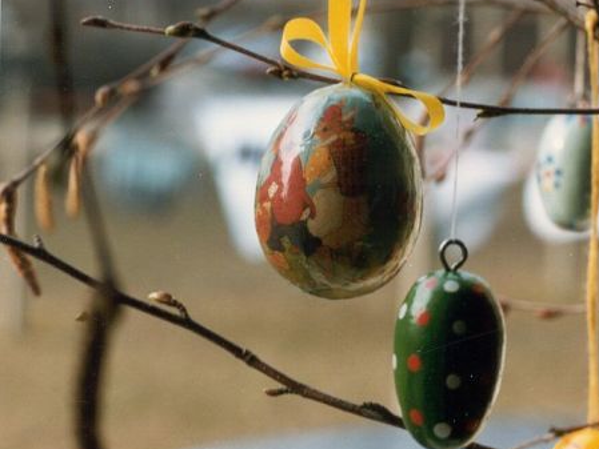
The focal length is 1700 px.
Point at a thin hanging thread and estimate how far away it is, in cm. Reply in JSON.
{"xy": [594, 221], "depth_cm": 54.3}
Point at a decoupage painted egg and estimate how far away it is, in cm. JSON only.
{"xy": [338, 193], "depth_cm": 47.4}
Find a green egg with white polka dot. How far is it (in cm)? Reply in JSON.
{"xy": [448, 357], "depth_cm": 47.9}
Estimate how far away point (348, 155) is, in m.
0.476
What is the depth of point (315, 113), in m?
0.483
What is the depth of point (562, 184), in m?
0.589
